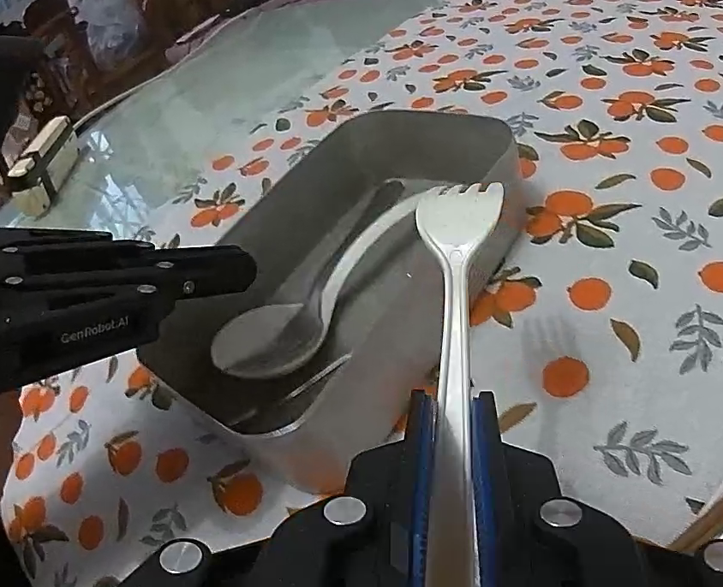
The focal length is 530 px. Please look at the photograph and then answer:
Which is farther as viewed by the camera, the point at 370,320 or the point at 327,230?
the point at 327,230

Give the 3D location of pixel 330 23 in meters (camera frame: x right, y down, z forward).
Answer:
(-0.060, -0.403, 0.722)

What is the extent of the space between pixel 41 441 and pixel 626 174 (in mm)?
419

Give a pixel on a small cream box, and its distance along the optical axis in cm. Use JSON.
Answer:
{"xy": [44, 165], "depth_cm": 61.3}

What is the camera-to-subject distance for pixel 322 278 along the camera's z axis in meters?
0.31

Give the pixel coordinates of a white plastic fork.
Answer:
(455, 319)

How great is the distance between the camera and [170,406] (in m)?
0.28

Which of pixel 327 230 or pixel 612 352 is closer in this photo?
pixel 612 352

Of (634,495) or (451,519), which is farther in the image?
(634,495)

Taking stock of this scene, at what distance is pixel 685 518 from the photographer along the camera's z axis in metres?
0.15

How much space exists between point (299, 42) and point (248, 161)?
33.9 centimetres

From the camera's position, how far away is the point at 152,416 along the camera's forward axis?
0.28 metres

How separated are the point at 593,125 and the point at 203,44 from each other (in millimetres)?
845

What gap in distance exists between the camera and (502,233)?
0.26m

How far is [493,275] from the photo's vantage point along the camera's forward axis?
268 millimetres

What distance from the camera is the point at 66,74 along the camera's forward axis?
4.253 feet

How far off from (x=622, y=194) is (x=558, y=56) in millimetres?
216

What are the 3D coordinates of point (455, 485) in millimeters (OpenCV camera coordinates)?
(19, 41, 106)

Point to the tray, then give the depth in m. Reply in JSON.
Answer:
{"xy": [318, 456], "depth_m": 0.195}

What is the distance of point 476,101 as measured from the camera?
0.40 meters
